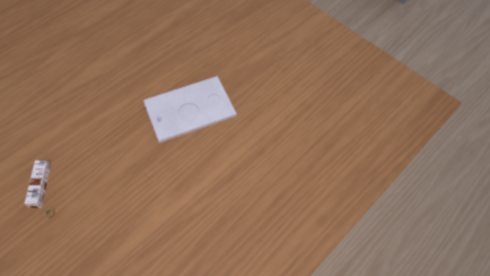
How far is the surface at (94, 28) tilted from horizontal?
about 0 deg
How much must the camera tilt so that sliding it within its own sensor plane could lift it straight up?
about 61 deg
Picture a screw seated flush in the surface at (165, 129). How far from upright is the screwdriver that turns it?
about 0 deg
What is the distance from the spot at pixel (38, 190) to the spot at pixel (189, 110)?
about 276 millimeters
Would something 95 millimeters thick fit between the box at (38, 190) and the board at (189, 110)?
yes
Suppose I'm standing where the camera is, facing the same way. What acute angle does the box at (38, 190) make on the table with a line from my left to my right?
about 87 deg
